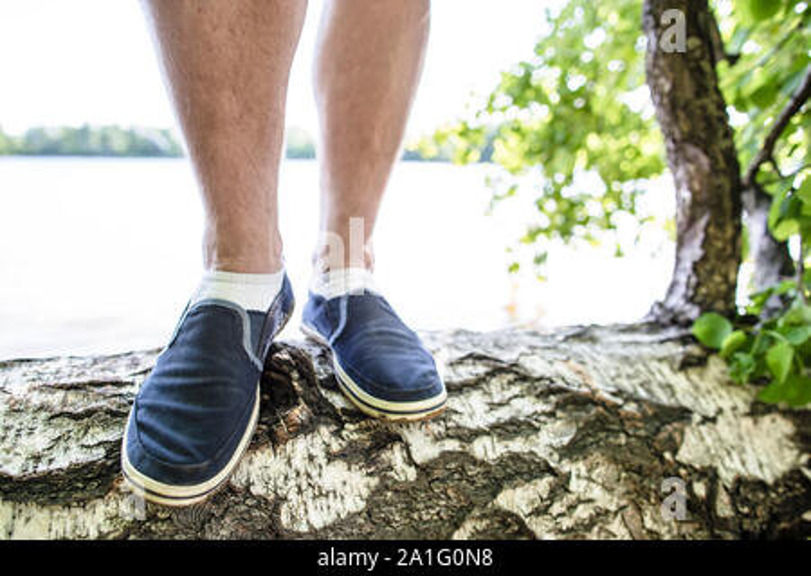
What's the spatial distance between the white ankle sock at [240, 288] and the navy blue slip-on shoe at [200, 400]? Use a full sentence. A straight line from the white ankle sock at [240, 288] to the navy blue slip-on shoe at [200, 400] would be 11.5 cm long.
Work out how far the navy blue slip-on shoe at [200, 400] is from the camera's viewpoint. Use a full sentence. The navy blue slip-on shoe at [200, 400] lies at roughly 54.3 cm from the camera.
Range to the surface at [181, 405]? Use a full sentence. In this image, the depth of the surface at [181, 405] is roughly 54.1 cm.
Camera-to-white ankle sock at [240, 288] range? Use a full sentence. The white ankle sock at [240, 288] lies at roughly 60.6 cm from the camera.
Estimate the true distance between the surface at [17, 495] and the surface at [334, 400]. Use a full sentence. A string stretched from the surface at [17, 495] to the surface at [334, 400] would measure 27.4 cm.
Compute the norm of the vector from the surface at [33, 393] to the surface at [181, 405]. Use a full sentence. The distance separating the surface at [33, 393] and the surface at [181, 405] is roughly 17.0 cm.
